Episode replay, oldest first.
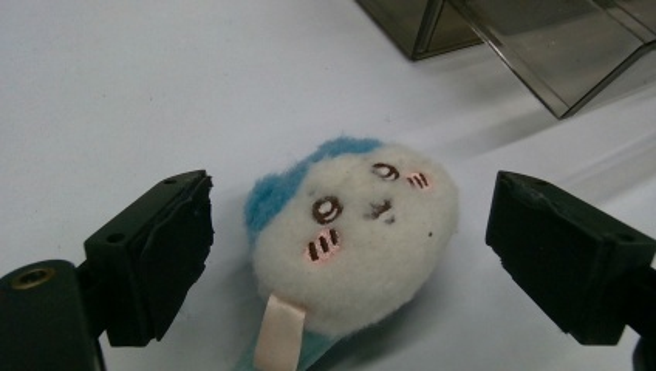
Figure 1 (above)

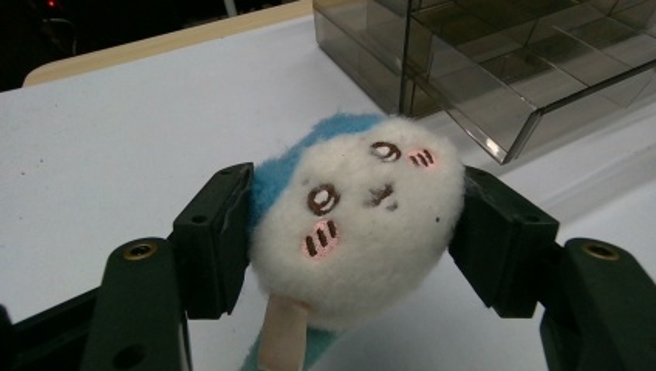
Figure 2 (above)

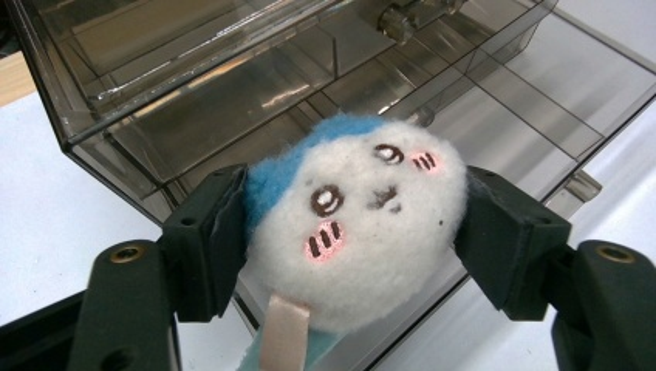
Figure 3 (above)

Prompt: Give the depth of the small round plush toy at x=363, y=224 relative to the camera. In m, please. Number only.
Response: 0.080

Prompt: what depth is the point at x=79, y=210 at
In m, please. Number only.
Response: 0.188

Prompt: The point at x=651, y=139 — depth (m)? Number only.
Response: 0.184

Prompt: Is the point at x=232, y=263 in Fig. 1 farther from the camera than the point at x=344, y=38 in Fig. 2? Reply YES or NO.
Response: NO.

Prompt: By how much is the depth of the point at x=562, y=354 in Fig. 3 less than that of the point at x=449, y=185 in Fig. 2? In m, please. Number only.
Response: 0.021

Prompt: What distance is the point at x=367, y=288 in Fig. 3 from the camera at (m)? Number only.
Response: 0.076

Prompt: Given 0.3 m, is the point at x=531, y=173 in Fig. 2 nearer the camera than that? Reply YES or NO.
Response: YES.

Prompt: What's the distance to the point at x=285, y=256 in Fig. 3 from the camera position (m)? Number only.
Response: 0.079

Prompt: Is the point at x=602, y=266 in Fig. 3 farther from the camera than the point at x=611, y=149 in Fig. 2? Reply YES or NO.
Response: NO.

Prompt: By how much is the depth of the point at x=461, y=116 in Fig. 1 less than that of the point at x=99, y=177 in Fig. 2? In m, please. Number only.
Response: 0.053

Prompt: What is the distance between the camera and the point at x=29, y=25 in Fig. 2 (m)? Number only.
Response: 1.278

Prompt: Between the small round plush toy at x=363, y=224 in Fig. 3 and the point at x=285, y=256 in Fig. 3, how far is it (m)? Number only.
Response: 0.020

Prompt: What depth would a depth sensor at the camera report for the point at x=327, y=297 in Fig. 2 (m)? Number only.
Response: 0.078

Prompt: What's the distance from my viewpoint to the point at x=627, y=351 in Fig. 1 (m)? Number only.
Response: 0.098

